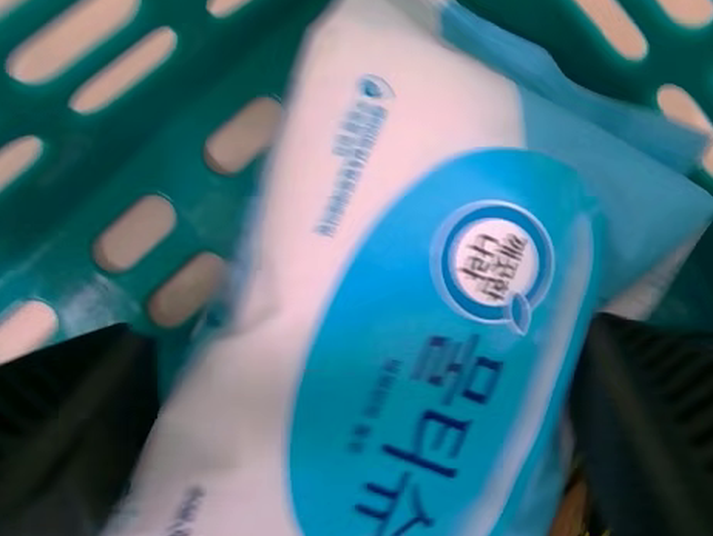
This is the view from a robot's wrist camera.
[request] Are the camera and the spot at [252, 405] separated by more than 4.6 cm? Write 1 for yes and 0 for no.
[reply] 1
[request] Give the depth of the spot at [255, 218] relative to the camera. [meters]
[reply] It's 0.104 m away.
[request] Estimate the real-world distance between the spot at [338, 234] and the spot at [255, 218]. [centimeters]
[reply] I get 1.6 cm.
